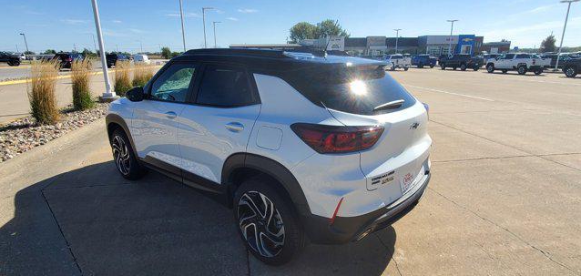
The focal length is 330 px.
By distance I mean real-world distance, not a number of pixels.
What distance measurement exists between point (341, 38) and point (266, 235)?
5469cm

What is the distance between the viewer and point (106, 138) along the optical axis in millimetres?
6667

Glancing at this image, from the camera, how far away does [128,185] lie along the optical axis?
173 inches

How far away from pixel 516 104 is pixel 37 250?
12.7m

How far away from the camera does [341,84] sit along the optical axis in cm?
256

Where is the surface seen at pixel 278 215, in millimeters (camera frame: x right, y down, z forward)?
(-96, 604, 2597)

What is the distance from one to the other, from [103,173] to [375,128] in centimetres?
414

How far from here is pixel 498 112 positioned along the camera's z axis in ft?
30.9

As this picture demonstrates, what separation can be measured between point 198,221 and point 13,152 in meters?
4.21

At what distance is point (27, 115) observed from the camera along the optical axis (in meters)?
8.36

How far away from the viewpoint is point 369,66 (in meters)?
2.87

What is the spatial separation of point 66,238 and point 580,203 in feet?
18.2

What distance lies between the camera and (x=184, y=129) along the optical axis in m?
3.29

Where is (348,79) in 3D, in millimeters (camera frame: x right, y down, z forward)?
(453, -457, 2611)

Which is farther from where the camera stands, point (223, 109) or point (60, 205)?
point (60, 205)

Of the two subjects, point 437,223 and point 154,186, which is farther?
point 154,186

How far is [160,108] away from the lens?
11.9 ft

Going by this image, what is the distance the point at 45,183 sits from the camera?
14.4ft

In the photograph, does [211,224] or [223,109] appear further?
[211,224]

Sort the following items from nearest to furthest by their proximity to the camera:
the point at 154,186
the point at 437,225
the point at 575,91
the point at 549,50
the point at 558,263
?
the point at 558,263 < the point at 437,225 < the point at 154,186 < the point at 575,91 < the point at 549,50

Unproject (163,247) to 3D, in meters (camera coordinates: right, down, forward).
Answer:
(-1.16, 1.00, 3.04)

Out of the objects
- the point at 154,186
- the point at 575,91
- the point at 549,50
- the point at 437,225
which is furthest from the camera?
the point at 549,50

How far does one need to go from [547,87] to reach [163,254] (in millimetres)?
19896
